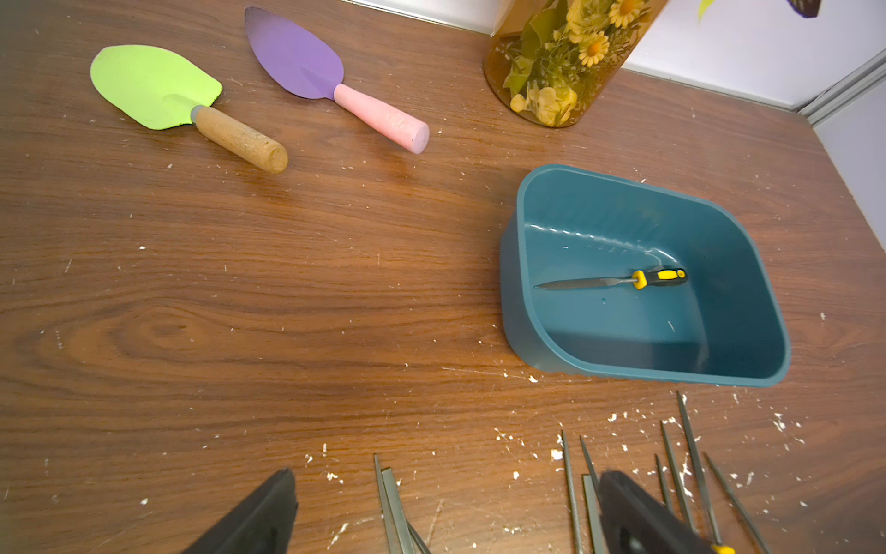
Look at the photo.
Q: please estimate depth for the purple trowel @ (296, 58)
Report lengths in mm. No need to be exact. Return JSON.
A: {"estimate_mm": 310}
Q: please estimate depth for the teal storage box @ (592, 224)
Report lengths in mm. No need to be exact. Return JSON.
A: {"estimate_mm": 314}
Q: What's the sideways correction so the jaws line up with the purple trowel in mm? No need to be exact. Return JSON. Count right as positive.
A: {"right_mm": -146}
Q: For the tool to point directly at the purple trowel, does it move up or down in the camera picture? Return JSON.
A: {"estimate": "up"}
